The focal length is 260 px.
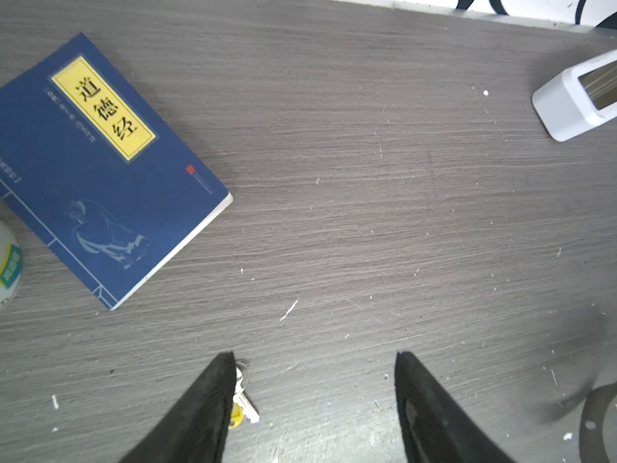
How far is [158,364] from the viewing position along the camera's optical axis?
0.221m

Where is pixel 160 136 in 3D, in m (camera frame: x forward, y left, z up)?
(0.226, 0.130, 0.079)

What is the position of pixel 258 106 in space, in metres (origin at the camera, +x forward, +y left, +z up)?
(0.268, 0.052, 0.123)

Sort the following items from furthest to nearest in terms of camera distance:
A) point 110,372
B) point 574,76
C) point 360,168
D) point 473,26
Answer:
1. point 473,26
2. point 574,76
3. point 360,168
4. point 110,372

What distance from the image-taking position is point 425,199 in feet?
0.962

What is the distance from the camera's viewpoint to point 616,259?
33.9 centimetres

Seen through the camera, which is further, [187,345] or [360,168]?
[360,168]

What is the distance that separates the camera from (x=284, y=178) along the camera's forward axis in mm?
263

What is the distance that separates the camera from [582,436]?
0.893ft

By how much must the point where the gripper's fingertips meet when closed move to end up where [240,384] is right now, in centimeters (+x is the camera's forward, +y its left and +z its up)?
(13.5, 6.0, -7.7)

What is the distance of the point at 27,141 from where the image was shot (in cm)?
21.1

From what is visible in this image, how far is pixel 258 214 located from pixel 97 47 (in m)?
0.196

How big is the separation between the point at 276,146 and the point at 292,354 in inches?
7.52

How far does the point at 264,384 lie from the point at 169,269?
0.127m

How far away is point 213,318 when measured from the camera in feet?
0.767

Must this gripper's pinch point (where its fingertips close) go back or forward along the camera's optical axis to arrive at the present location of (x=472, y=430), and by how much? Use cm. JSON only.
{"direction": "back", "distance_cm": 3.3}

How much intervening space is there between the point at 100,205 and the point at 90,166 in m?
0.032

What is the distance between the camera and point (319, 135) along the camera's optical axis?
0.278 metres

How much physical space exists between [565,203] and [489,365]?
22.8cm

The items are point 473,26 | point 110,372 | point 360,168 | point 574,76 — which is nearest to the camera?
point 110,372

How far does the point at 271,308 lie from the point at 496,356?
0.821ft

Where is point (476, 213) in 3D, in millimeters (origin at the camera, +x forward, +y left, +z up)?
(305, -200, 20)

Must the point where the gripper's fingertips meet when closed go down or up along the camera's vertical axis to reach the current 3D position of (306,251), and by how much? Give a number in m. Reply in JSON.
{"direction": "up", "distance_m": 0.029}

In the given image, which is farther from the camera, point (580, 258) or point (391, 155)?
point (580, 258)

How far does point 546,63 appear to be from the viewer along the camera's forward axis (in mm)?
365

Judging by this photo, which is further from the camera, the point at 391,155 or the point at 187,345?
the point at 391,155

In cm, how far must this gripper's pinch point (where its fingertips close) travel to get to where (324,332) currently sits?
16.2
